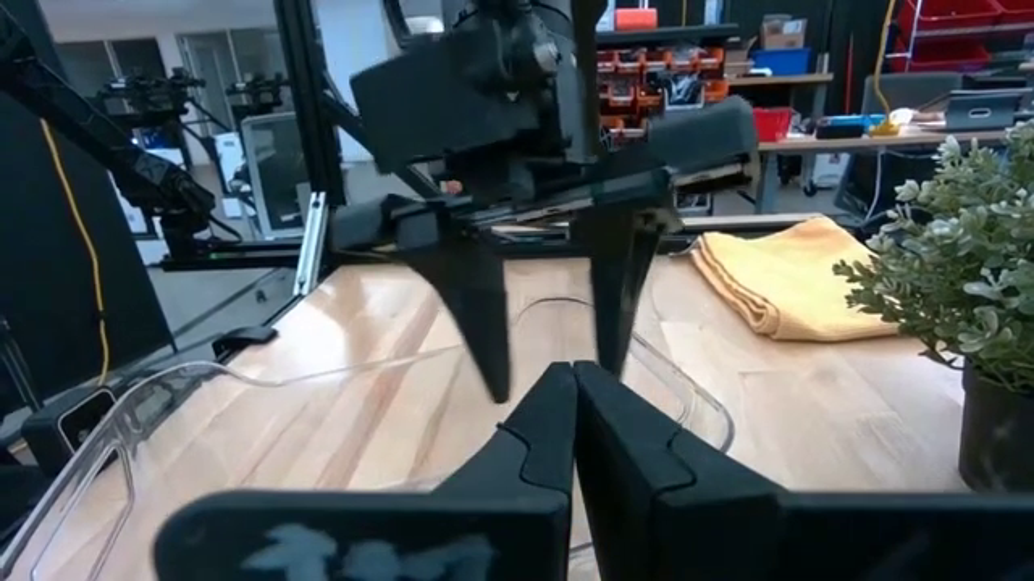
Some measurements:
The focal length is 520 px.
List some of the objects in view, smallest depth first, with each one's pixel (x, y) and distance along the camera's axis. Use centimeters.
- green potted plant: [952, 265], 24.1 cm
- clear plastic tray: [181, 434], 39.4 cm
- yellow cloth: [784, 284], 52.9 cm
- orange storage bin: [655, 60], 186.7 cm
- orange storage bin: [632, 62], 187.1 cm
- computer monitor: [278, 175], 261.6 cm
- red storage bin: [960, 54], 315.5 cm
- cardboard box: [777, 31], 332.2 cm

